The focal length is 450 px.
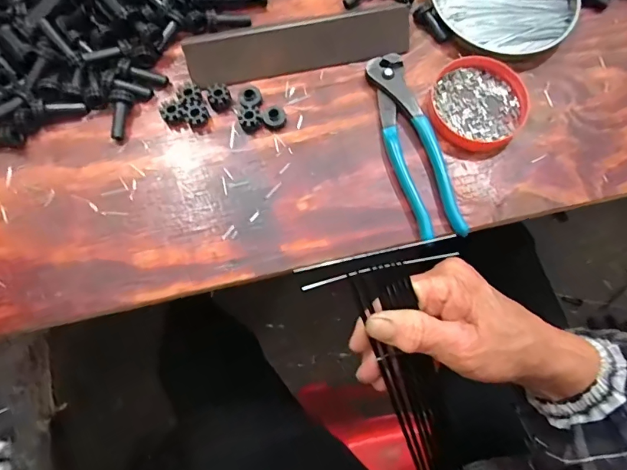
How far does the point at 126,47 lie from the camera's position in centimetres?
37.4

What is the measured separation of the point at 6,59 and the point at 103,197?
0.149 meters

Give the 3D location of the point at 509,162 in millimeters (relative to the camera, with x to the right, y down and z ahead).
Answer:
(166, -62, 365)

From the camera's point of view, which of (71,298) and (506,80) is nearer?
(71,298)

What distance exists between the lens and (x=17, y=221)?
35.2cm

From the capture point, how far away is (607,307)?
1.093 m

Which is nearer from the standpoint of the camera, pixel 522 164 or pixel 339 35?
pixel 522 164

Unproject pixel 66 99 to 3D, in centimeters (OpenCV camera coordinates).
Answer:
(-19.7, -11.0, 36.5)

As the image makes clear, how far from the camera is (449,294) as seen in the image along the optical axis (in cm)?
27.1

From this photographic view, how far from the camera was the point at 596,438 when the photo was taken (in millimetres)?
273

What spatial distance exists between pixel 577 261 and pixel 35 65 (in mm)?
1176

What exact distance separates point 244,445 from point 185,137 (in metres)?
0.350

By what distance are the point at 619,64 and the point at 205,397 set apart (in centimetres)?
55.8

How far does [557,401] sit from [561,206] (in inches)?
5.84

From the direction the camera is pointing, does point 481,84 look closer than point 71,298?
No

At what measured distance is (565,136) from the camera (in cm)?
37.4

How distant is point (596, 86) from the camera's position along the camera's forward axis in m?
0.381

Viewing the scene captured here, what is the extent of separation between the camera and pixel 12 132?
356mm

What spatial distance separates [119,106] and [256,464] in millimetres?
399

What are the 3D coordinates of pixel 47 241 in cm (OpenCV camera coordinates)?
(-19.7, 0.4, 34.5)

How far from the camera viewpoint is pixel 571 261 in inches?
43.49
